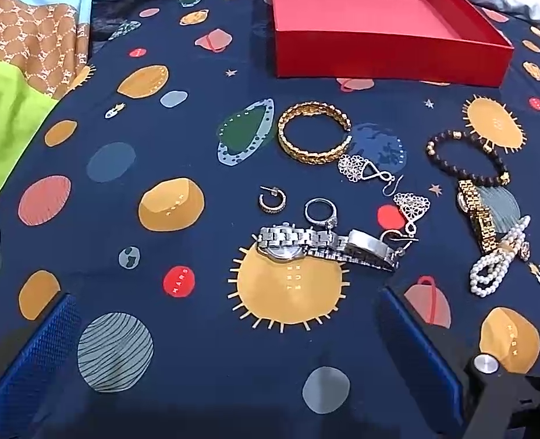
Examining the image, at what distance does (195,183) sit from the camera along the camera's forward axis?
0.246 metres

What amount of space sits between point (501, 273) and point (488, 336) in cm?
4.1

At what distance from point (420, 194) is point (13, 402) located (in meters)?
0.251

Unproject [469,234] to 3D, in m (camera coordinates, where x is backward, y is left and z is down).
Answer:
(-0.220, -0.138, 0.013)

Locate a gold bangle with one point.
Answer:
[313, 133]

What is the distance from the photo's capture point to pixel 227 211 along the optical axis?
234 mm

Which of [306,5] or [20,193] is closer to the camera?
[20,193]

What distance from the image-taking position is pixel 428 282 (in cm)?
20.3

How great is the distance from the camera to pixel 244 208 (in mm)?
235

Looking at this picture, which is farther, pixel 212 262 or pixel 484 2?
pixel 484 2

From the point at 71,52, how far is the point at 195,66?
191 millimetres

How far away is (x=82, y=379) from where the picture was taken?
0.552 ft

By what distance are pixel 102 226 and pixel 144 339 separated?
0.087 metres

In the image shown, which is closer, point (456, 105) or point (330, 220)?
point (330, 220)

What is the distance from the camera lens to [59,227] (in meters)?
0.225

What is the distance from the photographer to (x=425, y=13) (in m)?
0.401

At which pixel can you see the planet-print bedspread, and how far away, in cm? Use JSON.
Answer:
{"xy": [164, 418], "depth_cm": 16.1}

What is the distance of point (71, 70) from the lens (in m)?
0.367

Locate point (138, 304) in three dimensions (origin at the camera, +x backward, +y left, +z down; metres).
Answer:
(-0.197, 0.076, 0.051)
